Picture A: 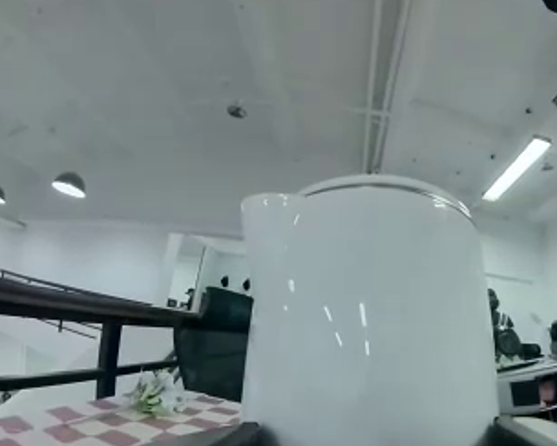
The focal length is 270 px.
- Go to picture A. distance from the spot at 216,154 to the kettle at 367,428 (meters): 4.80
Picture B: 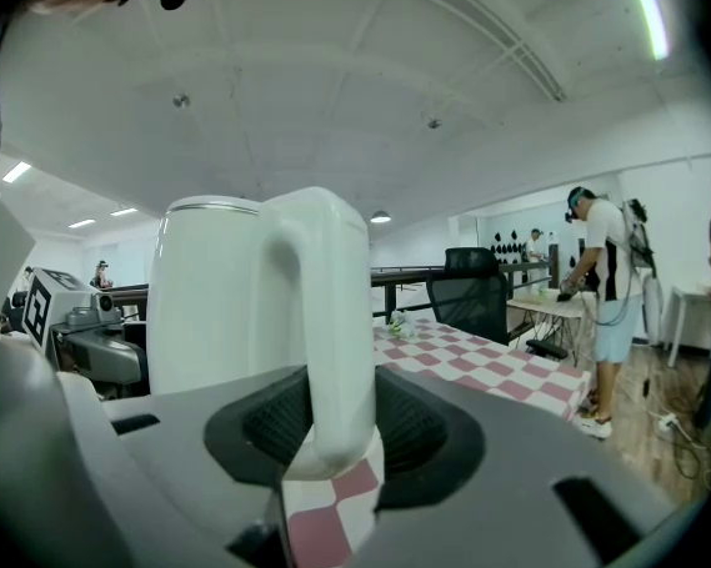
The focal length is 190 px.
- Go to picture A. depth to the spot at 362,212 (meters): 0.08
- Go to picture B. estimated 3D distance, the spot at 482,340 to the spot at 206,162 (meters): 4.85
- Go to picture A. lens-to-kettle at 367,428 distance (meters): 0.05
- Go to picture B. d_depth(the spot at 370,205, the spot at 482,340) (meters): 5.19
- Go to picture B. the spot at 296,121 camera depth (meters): 2.40
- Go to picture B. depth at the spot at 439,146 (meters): 3.27
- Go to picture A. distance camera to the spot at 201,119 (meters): 4.19
